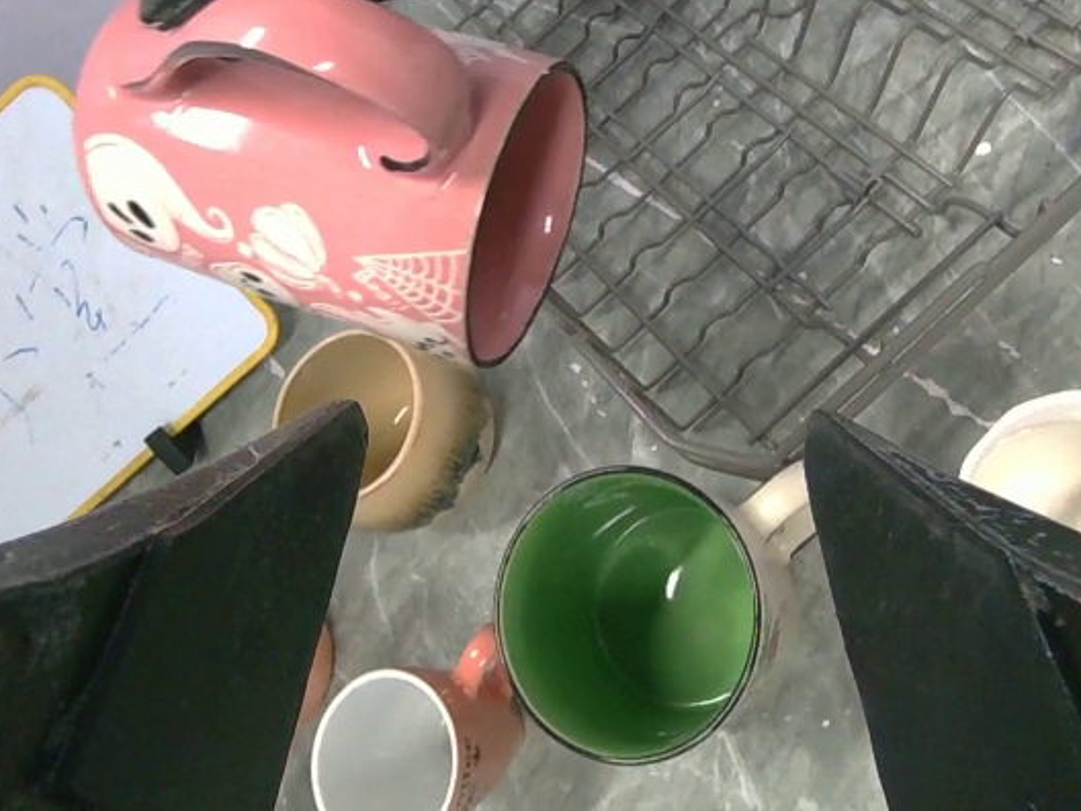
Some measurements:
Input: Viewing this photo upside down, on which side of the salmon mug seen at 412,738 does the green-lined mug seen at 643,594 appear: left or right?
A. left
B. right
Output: A.
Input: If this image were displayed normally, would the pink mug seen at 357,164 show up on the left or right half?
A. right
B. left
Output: B.
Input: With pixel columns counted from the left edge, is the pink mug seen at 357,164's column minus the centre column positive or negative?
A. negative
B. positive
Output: A.
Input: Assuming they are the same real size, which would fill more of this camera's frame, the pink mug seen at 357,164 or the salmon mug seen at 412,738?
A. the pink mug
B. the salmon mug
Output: A.
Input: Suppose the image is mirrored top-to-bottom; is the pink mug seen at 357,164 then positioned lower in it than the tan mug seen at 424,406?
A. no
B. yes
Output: B.
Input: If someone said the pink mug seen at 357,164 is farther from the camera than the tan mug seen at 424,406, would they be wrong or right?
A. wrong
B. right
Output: A.
